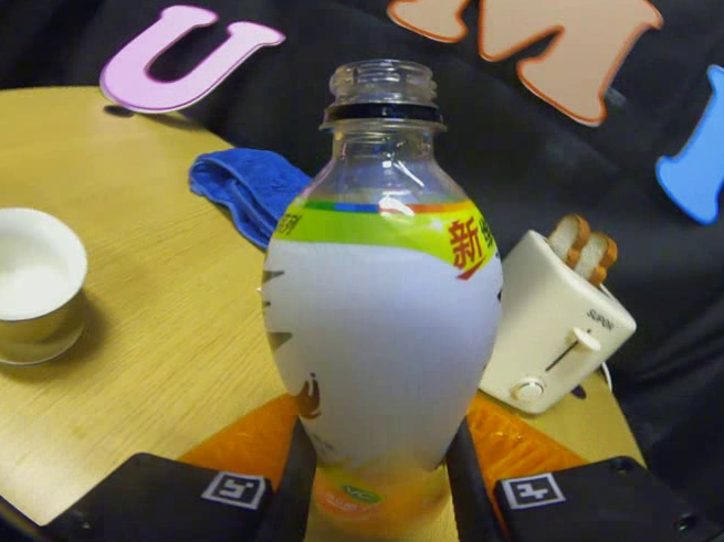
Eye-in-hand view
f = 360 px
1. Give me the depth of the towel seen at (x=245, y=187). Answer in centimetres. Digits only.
39.2
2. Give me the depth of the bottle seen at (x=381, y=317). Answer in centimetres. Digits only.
7.2
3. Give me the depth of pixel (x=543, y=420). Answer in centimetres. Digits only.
36.7
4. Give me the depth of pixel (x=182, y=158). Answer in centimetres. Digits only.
44.9
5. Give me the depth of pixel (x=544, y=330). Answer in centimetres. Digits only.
30.9
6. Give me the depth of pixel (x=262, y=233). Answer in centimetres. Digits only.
37.9
